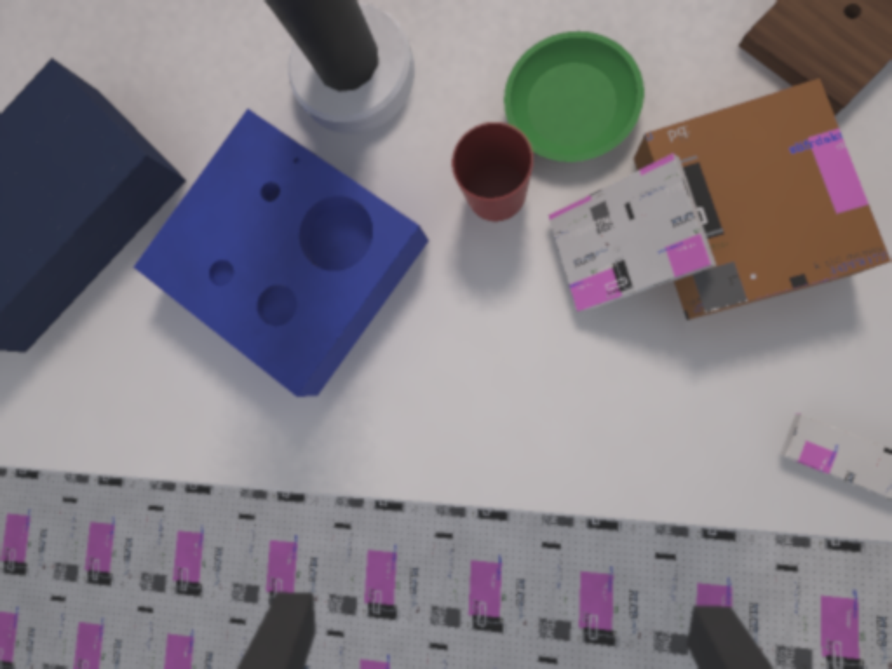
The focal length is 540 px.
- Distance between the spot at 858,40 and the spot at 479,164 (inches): 10 inches
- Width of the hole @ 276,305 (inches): 1 inch
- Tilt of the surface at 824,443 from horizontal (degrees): 0°
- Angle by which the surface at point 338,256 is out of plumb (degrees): 90°
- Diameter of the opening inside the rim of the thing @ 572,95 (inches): 3 inches
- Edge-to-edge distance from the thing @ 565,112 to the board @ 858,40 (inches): 3 inches
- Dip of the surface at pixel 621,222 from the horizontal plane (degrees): 32°
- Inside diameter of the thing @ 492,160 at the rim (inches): 2 inches
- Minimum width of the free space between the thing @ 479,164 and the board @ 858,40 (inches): 6 inches
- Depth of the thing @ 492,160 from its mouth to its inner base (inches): 2 inches
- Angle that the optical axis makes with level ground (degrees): 80°
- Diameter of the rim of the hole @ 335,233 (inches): 2 inches
